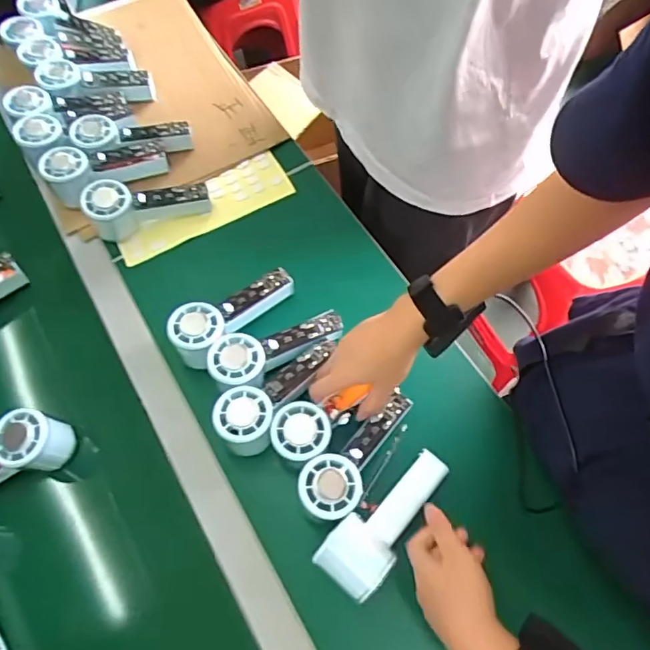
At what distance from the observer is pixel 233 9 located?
1256 millimetres

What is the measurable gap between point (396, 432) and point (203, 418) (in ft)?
0.68

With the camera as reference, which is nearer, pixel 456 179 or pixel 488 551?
pixel 488 551

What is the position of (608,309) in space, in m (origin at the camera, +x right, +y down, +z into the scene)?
(0.230, -0.012, 0.416)

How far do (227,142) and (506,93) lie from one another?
367 mm

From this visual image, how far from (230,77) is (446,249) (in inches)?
15.54

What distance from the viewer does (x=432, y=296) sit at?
0.42 metres

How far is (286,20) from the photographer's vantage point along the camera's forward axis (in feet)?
4.38

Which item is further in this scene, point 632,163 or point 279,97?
point 279,97

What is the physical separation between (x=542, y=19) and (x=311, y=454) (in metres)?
0.46

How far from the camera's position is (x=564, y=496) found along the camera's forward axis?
0.43 m

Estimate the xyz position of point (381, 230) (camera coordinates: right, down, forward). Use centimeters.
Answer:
(8.0, -13.4, 73.0)

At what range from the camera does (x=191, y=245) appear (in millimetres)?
645

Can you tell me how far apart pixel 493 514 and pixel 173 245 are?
47.7 cm

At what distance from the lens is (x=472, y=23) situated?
1.465ft

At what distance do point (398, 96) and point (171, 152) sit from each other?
30.7 cm

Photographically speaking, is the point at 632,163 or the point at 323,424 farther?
the point at 323,424

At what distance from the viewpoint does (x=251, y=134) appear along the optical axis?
0.70 meters

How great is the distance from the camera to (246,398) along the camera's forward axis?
502 millimetres

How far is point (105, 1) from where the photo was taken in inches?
31.84

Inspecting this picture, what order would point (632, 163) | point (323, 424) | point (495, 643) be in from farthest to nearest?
point (323, 424) → point (495, 643) → point (632, 163)

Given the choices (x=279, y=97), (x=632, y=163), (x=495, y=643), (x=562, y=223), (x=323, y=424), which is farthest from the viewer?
(x=279, y=97)

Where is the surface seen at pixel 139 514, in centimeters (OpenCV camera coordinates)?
(-37.4, 38.4, 103.6)
